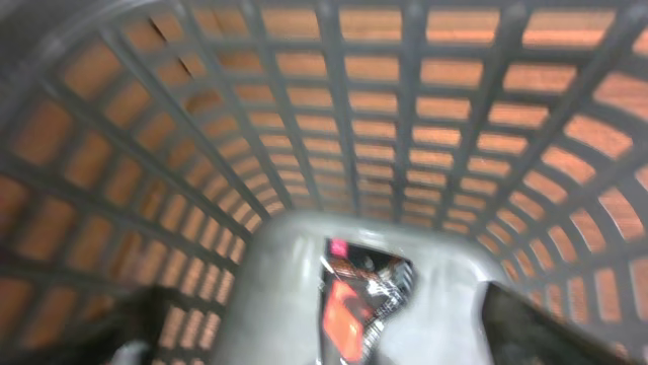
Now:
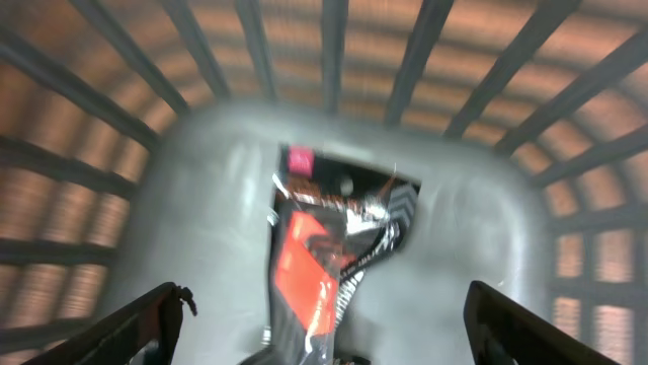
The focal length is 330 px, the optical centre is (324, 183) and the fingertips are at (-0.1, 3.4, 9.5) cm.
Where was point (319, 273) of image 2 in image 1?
[351, 321]
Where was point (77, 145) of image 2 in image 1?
[216, 243]
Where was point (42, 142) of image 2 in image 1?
[203, 242]
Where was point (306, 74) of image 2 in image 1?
[339, 198]
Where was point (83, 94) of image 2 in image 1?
[221, 216]
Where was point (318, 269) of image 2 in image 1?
[351, 319]
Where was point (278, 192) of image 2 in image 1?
[325, 268]
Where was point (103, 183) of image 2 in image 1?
[224, 264]
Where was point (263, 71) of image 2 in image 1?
[315, 196]
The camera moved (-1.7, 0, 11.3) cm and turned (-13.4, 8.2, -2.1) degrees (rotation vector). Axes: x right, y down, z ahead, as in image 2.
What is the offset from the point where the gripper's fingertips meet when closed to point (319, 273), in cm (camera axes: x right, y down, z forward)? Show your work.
In image 1: (351, 321)
Lens distortion: small
Without the rotation = (351, 321) rotated by (13.4, -8.2, 2.1) degrees = (300, 237)
Parallax in y = 237 - 273 = -36 px
Pixels from centre = 237 - 183 = 54 px
Depth = (focal length * move down - pixels from centre * move ahead) / parallax = (330 * 0 - 54 * 11.3) / (-36) = (0 - 610.2) / (-36) = -610.2 / (-36) = 17.0 cm
Right of the camera = (x - centre x) * depth / focal length = (319 - 324) * 17.0 / 330 = -0.3 cm
Down from the camera = (y - centre y) * depth / focal length = (273 - 183) * 17.0 / 330 = 4.6 cm
From the fingertips = (right, down, depth) - fingertips = (-0.3, 4.6, 17.0) - (-0.1, 3.4, 9.5) = (-0.2, 1.2, 7.5) cm
Would the fingertips close on that exact spot? no
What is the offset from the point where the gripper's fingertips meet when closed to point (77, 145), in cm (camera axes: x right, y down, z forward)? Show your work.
In image 1: (216, 243)
Lens distortion: small
Without the rotation = (216, 243) rotated by (13.4, -8.2, 2.1) degrees = (162, 161)
Parallax in x = 162 - 77 = 85 px
Pixels from centre = 162 - 324 = -162 px
Depth = (focal length * move right - pixels from centre * move ahead) / parallax = (330 * (-1.7) - (-162) * 11.3) / 85 = (-561 - (-1830.6)) / 85 = 1269.6 / 85 = 14.9 cm
Right of the camera = (x - centre x) * depth / focal length = (77 - 324) * 14.9 / 330 = -11.2 cm
Down from the camera = (y - centre y) * depth / focal length = (145 - 183) * 14.9 / 330 = -1.7 cm
From the fingertips = (right, down, depth) - fingertips = (-11.2, -1.7, 14.9) - (-0.1, 3.4, 9.5) = (-11.1, -5.1, 5.4) cm
Would the fingertips close on that exact spot? no
